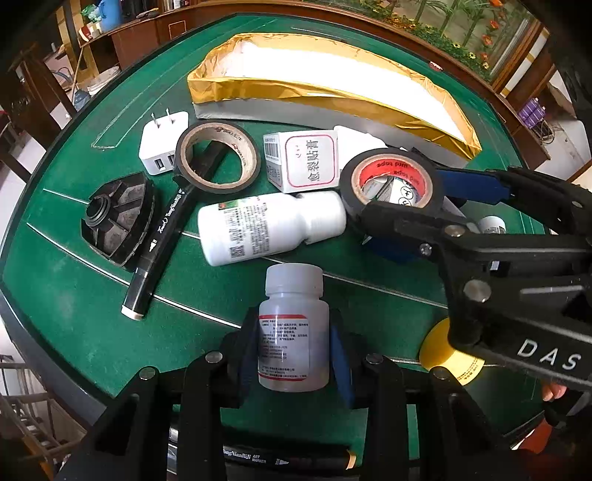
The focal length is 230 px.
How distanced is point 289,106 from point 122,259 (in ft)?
0.540

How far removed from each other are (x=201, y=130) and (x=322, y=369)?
15.4 cm

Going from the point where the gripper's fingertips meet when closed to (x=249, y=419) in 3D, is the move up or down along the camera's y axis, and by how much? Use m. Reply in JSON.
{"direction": "down", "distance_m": 0.062}

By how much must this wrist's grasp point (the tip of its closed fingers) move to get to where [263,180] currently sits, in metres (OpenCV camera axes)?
(-0.020, -0.088, 0.026)

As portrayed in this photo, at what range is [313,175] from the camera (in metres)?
0.121

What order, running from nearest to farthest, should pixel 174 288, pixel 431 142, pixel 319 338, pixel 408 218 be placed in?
pixel 408 218 < pixel 319 338 < pixel 174 288 < pixel 431 142

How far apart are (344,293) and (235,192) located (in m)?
0.091

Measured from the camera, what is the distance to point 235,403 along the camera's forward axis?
62mm

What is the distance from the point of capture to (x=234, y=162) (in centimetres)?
15.7

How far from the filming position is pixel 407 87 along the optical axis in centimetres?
24.1

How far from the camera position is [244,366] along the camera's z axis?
7.4 cm

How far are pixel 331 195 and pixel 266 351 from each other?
3.43 inches

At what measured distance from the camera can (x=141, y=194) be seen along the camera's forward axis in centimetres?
12.1

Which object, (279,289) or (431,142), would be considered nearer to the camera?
(279,289)

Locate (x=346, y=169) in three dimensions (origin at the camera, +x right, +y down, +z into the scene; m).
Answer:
(0.030, -0.048, 0.120)

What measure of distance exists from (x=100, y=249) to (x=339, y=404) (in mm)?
177

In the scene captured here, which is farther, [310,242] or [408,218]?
[310,242]

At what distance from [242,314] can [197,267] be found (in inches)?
1.57

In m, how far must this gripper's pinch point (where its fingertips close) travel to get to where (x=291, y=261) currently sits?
0.031

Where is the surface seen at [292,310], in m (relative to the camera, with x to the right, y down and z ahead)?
(0.000, 0.025, 0.098)

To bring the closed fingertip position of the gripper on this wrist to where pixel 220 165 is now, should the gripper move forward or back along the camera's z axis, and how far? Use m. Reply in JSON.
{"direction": "forward", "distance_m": 0.024}

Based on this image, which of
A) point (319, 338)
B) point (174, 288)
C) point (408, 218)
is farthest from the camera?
point (174, 288)

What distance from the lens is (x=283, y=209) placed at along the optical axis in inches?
4.46

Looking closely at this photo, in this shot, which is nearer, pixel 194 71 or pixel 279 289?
pixel 279 289

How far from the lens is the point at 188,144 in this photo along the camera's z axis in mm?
118

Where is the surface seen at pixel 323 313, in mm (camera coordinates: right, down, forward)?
(14, 27, 102)

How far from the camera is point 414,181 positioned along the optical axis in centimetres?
11.7
